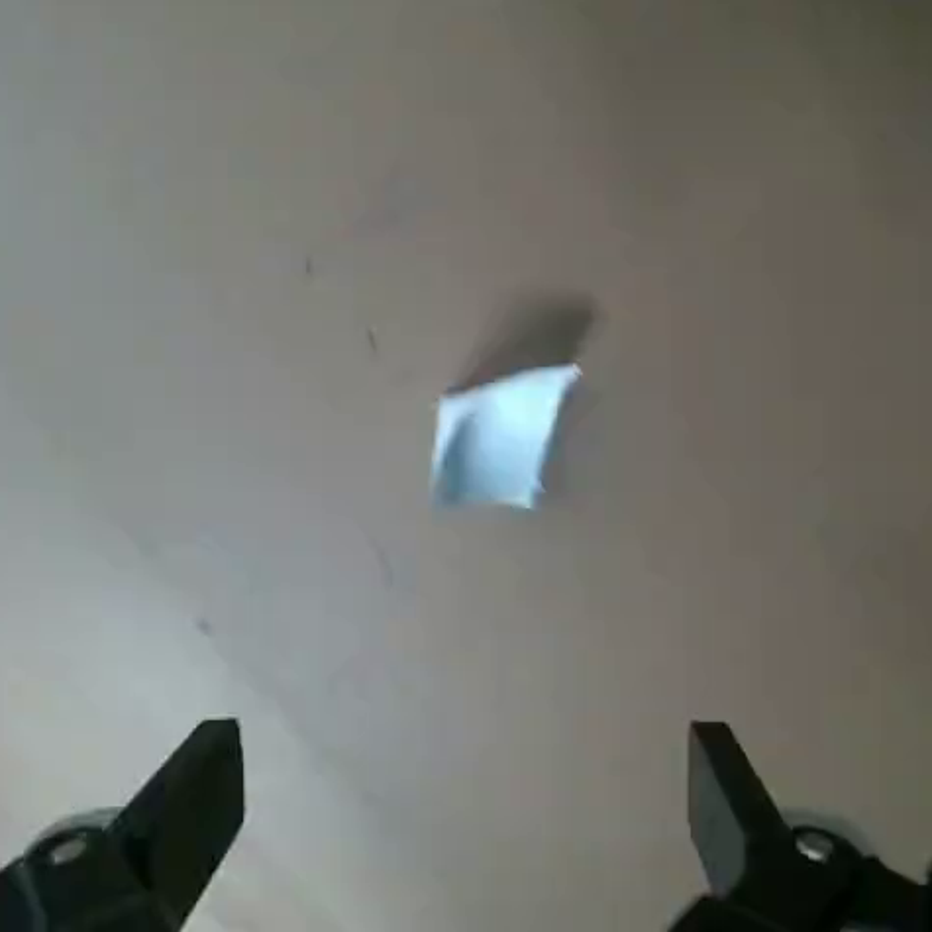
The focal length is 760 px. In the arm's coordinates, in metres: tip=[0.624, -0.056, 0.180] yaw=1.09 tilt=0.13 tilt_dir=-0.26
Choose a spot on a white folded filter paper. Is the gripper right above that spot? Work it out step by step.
White folded filter paper: pixel (507, 436)
Going straight down, the gripper lands at: (482, 495)
Gap right in the image: about 0.011 m
Gap up in the image: about 0.027 m
Image right, in the arm's axes = (cos(yaw), sin(yaw)) = (cos(1.09), sin(1.09)) = (0.462, 0.887)
Image up, in the arm's axes = (-sin(yaw), cos(yaw)) = (-0.887, 0.462)
Move = gap right * image right + gap up * image up = 0.011 * (0.462, 0.887) + 0.027 * (-0.887, 0.462) = (-0.019, 0.022) m
New position = tip + move = (0.624, -0.056) + (-0.019, 0.022) = (0.605, -0.034) m
Distance to move = sqrt((-0.019)^2 + 0.022^2) = 0.029 m
Lined up (within 0.02 m)? 0.029 >= 0.02, so no
